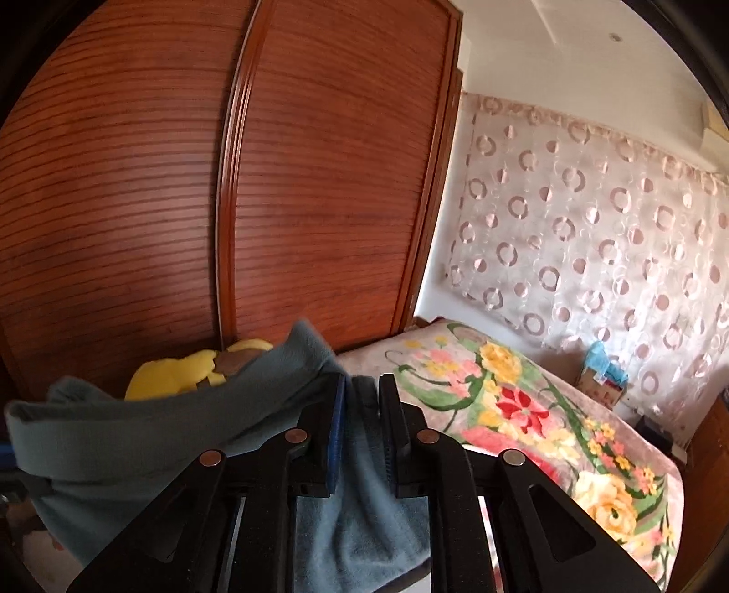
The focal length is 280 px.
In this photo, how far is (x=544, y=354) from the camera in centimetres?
145.0

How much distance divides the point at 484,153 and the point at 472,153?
0.085m

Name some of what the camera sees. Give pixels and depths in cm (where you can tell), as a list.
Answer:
- pants (151,424)
- bed (524,411): 72.7 cm

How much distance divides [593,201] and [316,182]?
1436 millimetres

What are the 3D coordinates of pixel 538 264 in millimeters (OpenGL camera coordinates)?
(1024, 283, -1409)

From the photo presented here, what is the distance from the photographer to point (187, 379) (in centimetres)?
43.0

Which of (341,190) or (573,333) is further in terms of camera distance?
(573,333)

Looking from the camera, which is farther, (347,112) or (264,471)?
(347,112)

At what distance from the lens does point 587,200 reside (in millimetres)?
1094

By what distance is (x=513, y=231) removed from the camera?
4.878 feet

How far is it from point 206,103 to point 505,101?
1750 mm

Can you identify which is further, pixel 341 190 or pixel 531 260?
pixel 531 260

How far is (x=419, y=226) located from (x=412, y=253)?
0.107 metres

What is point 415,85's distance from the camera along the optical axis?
70.8cm

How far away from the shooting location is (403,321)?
1.273 meters

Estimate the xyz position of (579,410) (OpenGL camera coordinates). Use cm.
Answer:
(76.0, -33.6, -74.1)

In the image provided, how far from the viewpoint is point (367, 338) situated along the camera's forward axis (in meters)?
1.139

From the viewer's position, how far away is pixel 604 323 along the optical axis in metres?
1.143
